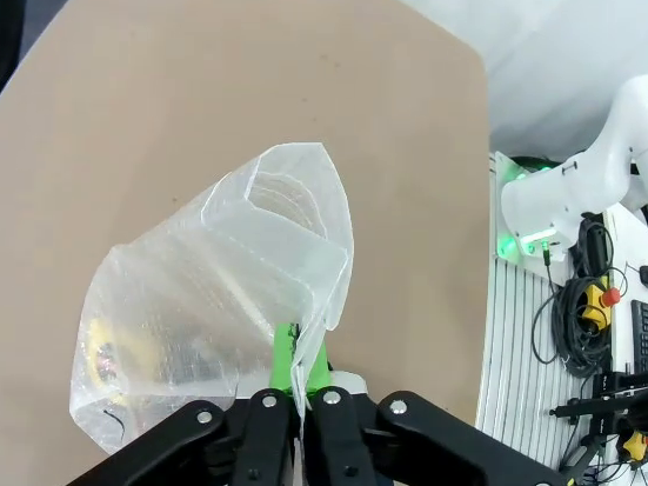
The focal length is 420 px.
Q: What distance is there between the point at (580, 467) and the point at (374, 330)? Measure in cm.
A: approx. 72 cm
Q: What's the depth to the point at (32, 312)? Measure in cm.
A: approx. 28 cm
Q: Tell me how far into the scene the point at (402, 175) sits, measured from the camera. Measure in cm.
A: approx. 50 cm
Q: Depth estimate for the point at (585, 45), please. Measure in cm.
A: approx. 109 cm
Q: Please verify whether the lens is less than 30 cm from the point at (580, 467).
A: no
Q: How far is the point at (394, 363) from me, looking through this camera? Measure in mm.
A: approx. 418 mm
